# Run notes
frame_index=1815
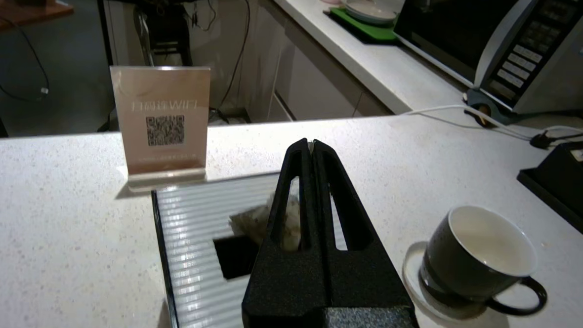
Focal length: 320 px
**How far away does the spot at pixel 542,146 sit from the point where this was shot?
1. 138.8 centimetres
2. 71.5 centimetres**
2

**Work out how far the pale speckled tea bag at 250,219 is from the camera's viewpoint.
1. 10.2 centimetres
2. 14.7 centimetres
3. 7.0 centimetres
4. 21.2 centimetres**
4

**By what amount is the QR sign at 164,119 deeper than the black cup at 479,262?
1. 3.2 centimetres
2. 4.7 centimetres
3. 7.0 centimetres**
3

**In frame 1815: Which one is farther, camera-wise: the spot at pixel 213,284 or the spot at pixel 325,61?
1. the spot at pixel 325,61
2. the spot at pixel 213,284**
1

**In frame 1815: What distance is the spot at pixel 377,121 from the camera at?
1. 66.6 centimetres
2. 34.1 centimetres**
1

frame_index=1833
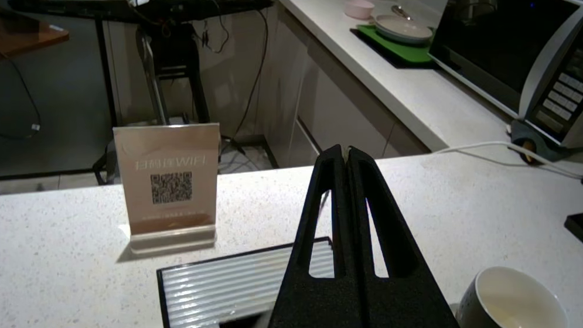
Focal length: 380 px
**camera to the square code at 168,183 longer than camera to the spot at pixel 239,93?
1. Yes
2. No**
2

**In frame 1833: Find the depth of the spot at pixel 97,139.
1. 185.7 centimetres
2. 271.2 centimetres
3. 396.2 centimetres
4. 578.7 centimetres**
1

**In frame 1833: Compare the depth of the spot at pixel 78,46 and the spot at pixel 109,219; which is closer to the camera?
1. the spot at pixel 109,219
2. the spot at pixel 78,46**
1

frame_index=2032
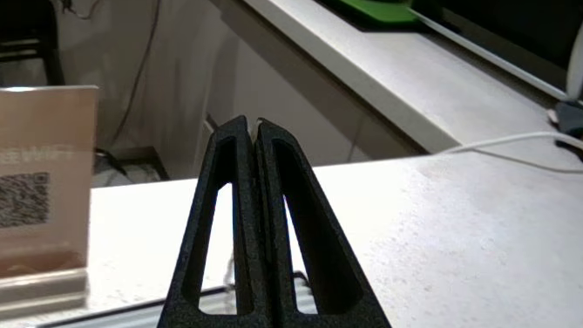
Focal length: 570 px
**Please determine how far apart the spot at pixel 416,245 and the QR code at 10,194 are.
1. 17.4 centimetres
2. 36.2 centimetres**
2

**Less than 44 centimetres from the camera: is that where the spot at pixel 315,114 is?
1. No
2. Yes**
1

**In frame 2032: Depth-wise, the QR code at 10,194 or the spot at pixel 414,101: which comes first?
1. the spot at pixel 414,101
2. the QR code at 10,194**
2

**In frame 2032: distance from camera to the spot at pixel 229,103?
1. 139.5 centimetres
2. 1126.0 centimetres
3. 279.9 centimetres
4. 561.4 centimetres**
1

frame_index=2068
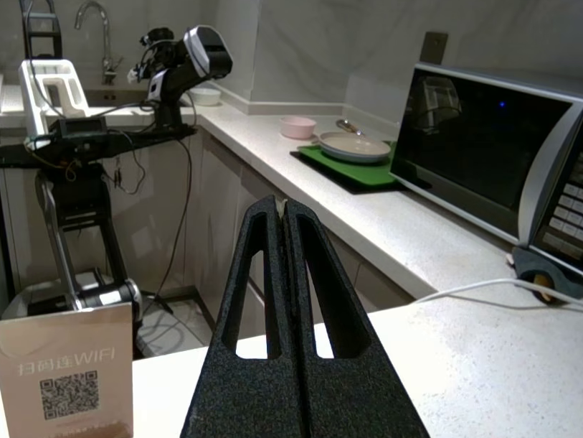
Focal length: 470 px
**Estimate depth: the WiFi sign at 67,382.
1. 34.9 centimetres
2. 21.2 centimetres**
1

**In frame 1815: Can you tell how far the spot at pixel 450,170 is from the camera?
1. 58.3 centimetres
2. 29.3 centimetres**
1

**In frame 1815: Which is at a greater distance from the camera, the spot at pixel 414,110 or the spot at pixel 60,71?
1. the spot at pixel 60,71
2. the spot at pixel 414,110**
1

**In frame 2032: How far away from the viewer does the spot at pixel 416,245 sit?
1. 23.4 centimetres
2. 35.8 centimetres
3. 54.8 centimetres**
3

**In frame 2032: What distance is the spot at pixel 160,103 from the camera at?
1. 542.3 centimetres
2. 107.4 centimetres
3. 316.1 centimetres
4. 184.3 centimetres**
4

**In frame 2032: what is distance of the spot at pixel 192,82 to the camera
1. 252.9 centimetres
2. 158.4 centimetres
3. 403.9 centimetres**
2

